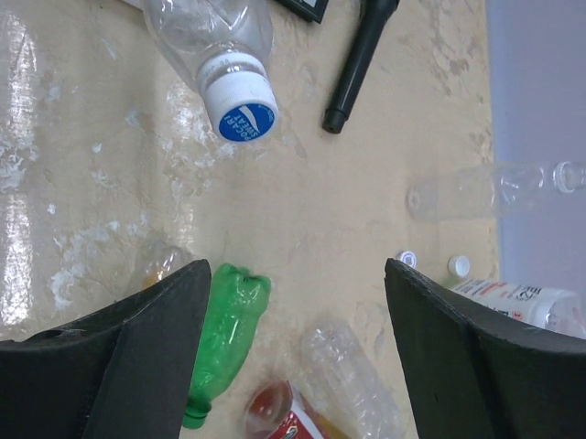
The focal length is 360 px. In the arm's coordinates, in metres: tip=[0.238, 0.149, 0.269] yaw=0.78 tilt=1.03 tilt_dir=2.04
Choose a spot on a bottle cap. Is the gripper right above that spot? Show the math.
Bottle cap: pixel (239, 100)
Spot straight below the gripper: (186, 258)
Offset right in the picture ≈ -0.025 m (measured parallel to the ground, though from here the point appears right of the landing spot)
Offset up in the picture ≈ 0.067 m
Picture right, in the arm's axes = (cos(yaw), sin(yaw)) = (cos(0.78), sin(0.78)) = (0.711, 0.703)
Picture up, in the arm's axes = (-sin(yaw), cos(yaw)) = (-0.703, 0.711)
Move = offset right * picture right + offset up * picture up = -0.025 * (0.711, 0.703) + 0.067 * (-0.703, 0.711) = (-0.065, 0.030) m
New position = tip + move = (0.238, 0.149) + (-0.065, 0.030) = (0.173, 0.179) m
Distance to move = sqrt((-0.065)^2 + 0.030^2) = 0.072 m
Lined up (within 0.02 m)? 0.072 >= 0.02, so no
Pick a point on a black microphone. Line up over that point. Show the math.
Black microphone: pixel (357, 64)
Spot straight below the gripper: (186, 258)
Offset right in the picture ≈ 0.195 m
Offset up in the picture ≈ 0.244 m
Picture right, in the arm's axes = (cos(yaw), sin(yaw)) = (cos(0.78), sin(0.78)) = (0.711, 0.703)
Picture up, in the arm's axes = (-sin(yaw), cos(yaw)) = (-0.703, 0.711)
Move = offset right * picture right + offset up * picture up = 0.195 * (0.711, 0.703) + 0.244 * (-0.703, 0.711) = (-0.033, 0.311) m
New position = tip + move = (0.238, 0.149) + (-0.033, 0.311) = (0.205, 0.460) m
Distance to move = sqrt((-0.033)^2 + 0.311^2) = 0.313 m
Lined up already (within 0.02 m)? 0.313 >= 0.02, so no
